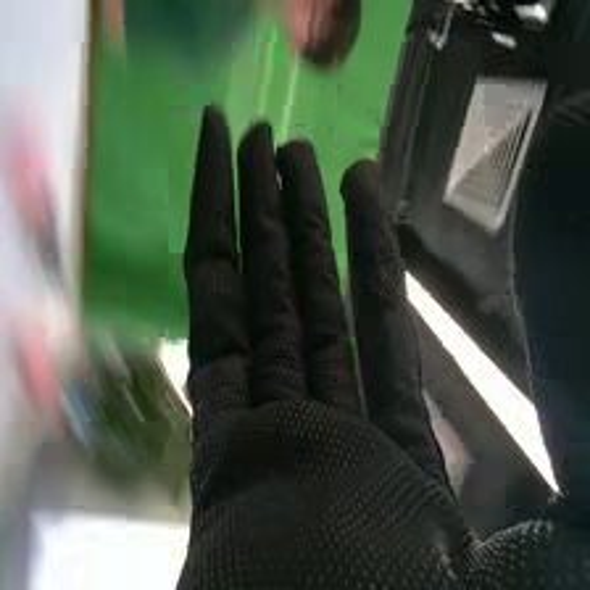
Looking through the camera, the surface at x=75, y=188 is about 13.5in away.
The surface at x=430, y=383 lies at a distance from the surface at x=414, y=233 of about 25.3in.
The difference in camera distance, the surface at x=22, y=341 minus the surface at x=6, y=214, is 1.6in.
The camera depth at the surface at x=77, y=133 is 13.2in.
From where the picture was taken, the surface at x=414, y=233 is about 88.6in away.
Seen from the camera, the surface at x=422, y=222 lies at a depth of 86.5in.
Measured from the camera, the surface at x=430, y=383 is 79.6in away.
